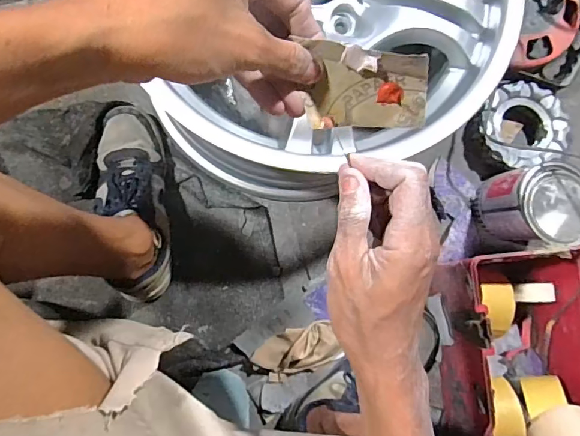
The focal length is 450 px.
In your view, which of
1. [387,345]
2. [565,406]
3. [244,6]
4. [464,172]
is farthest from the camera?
[464,172]

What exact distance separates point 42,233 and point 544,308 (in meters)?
0.676

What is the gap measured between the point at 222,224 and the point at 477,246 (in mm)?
390

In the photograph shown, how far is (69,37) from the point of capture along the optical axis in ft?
0.591

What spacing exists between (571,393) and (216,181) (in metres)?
0.580

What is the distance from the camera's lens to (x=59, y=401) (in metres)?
0.330

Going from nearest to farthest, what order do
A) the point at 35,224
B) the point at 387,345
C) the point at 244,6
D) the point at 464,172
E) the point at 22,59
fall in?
the point at 22,59 → the point at 244,6 → the point at 387,345 → the point at 35,224 → the point at 464,172

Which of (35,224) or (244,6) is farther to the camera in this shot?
(35,224)

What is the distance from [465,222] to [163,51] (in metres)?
0.596

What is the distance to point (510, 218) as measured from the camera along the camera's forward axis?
635 millimetres

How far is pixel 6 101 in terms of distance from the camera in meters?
0.190

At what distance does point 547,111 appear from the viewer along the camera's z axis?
68.3 centimetres

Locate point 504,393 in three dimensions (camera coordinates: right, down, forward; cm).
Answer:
(28.1, 22.7, 61.7)

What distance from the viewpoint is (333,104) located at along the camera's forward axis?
0.293 m

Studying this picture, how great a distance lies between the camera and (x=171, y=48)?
201mm

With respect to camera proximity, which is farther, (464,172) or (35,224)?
(464,172)

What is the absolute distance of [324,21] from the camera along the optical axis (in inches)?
19.57

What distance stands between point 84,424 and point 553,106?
2.363 feet

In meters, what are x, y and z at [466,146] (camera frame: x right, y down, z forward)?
(0.279, -0.115, 0.713)

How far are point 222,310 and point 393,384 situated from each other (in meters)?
0.402

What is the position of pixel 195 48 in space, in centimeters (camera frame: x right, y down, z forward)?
(-4.5, -8.0, 20.7)

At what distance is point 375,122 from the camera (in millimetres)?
297

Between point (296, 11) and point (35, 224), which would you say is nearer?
point (296, 11)
